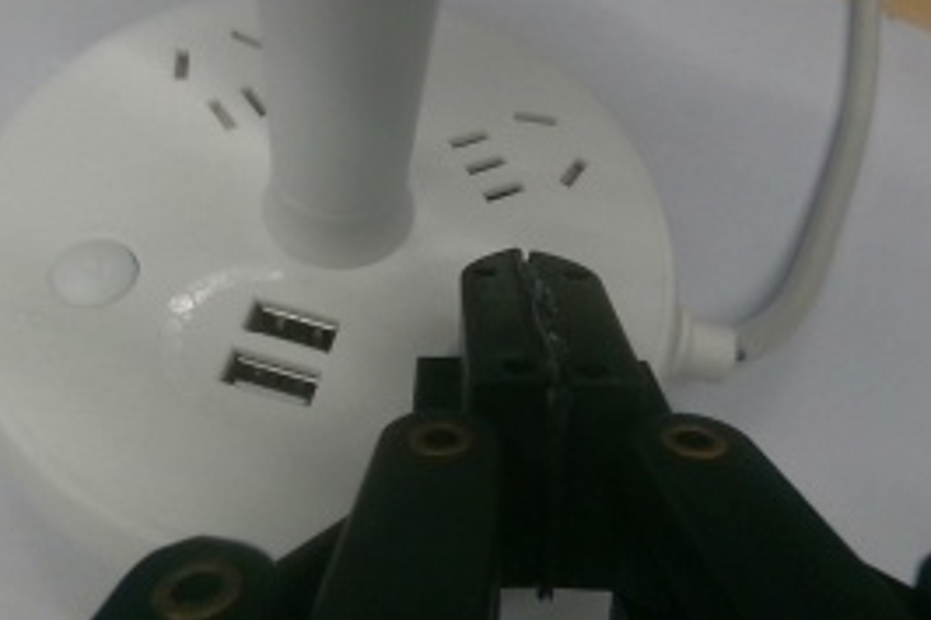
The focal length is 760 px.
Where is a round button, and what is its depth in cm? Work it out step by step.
Pixel: (92, 274)
Edge pixels: (50, 273), (138, 273)
Size in pixels = 138 - 50 = 88 px
True size: about 1.3 cm
Depth = focal length * true size / size in pixels = 760 * 1.3 / 88 = 11.2 cm
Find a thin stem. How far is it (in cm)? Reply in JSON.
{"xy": [344, 54], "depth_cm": 8.9}
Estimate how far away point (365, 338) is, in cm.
11.3
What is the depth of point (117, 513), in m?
0.097
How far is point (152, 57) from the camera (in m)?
0.137
